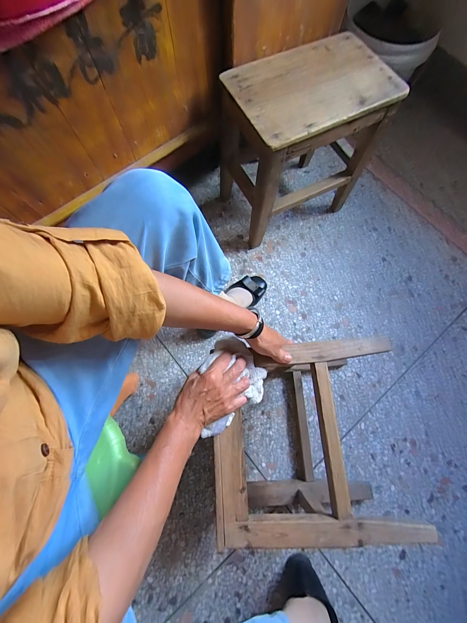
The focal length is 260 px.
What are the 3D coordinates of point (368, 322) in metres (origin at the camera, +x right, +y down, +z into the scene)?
(0.376, 0.029, 0.728)

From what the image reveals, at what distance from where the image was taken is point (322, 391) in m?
0.456

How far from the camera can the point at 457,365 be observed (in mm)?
707

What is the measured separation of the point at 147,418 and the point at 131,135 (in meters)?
0.628

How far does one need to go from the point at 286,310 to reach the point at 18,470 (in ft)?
2.054

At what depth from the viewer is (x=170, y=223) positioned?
0.309 meters

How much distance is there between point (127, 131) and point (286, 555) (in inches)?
37.24

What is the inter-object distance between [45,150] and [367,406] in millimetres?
869

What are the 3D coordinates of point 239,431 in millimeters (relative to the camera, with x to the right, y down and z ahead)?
(10, 205, 444)

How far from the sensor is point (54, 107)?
1.342ft

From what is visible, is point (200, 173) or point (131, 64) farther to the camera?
point (200, 173)

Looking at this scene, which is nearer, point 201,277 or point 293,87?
point 201,277

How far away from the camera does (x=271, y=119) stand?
481 millimetres

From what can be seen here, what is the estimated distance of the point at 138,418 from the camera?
2.100ft

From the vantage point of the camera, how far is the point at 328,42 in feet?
1.872

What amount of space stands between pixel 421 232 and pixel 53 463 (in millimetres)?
1045

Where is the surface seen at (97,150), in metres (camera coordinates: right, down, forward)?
(-0.261, -0.309, 0.500)

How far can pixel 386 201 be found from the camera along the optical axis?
86.0cm

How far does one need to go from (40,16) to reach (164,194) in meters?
0.271

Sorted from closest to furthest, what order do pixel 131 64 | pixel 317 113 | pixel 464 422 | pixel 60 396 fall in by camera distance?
pixel 60 396 < pixel 131 64 < pixel 317 113 < pixel 464 422

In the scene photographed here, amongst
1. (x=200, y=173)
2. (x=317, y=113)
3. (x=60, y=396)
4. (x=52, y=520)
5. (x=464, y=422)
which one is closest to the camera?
(x=52, y=520)

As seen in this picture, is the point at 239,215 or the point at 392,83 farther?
the point at 239,215

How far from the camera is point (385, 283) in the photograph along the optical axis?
2.526 ft
